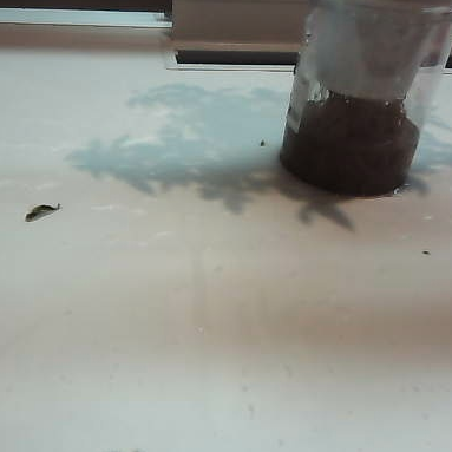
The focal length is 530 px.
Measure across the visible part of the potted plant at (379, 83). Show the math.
Physical size: about 9.9 cm
Edges: (296, 73), (434, 91)
Apparent size = sqrt((434 - 296)^2 + (91 - 73)^2) = 139 px
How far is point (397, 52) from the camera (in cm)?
34.8
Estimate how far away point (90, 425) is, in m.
0.240
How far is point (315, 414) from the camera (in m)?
0.251
